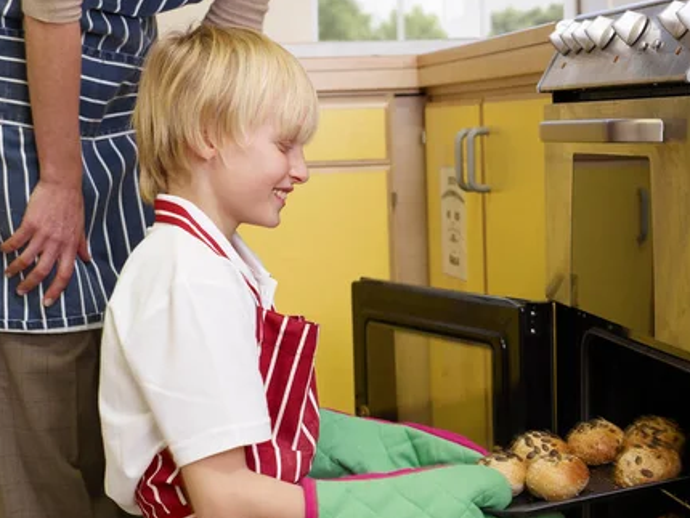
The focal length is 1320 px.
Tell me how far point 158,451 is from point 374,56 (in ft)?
5.05

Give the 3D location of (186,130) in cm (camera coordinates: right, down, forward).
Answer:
(-16, -13, 130)

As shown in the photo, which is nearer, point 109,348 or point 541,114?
point 109,348

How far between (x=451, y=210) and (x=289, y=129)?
1.19 meters

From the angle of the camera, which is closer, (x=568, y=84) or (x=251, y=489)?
(x=251, y=489)

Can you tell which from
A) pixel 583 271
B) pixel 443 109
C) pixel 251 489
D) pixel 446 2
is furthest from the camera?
pixel 446 2

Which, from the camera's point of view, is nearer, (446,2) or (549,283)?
(549,283)

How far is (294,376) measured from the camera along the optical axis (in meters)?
1.31

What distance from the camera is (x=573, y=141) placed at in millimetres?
1625

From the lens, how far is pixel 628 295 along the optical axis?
151 centimetres

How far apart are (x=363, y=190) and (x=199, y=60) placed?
1.40 m

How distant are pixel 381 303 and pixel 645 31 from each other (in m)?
0.66

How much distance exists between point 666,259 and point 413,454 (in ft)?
1.17

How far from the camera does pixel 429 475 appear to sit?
126 centimetres

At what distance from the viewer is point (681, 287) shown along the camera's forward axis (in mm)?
1366

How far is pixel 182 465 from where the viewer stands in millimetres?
1191

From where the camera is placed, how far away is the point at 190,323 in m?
1.20

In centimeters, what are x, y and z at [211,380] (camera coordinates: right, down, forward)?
(-12, 11, 119)

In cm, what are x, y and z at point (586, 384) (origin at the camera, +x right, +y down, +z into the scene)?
(31, 16, 170)

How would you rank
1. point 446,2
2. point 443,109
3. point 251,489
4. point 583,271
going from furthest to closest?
point 446,2 → point 443,109 → point 583,271 → point 251,489

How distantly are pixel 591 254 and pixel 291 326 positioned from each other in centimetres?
48

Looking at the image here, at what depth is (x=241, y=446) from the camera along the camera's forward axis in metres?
1.20

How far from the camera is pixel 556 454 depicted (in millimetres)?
1394
